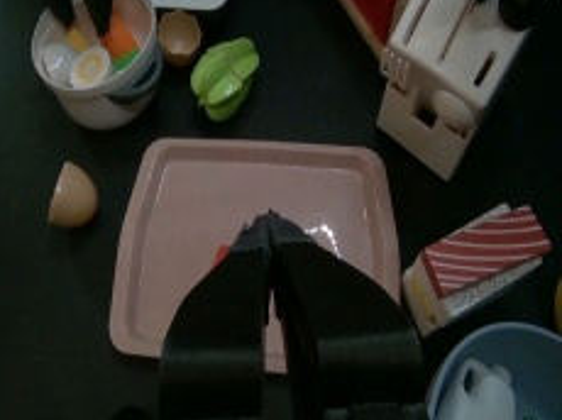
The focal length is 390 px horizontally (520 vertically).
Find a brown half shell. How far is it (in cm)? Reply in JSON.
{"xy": [74, 194], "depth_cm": 29.5}
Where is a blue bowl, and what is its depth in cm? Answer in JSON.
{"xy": [541, 372], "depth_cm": 22.8}
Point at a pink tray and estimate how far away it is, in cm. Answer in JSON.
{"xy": [182, 242], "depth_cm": 30.6}
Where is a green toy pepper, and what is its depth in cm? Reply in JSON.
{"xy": [226, 76], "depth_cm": 33.4}
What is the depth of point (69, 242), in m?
0.313
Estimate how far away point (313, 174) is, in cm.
32.4
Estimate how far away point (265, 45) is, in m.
0.393
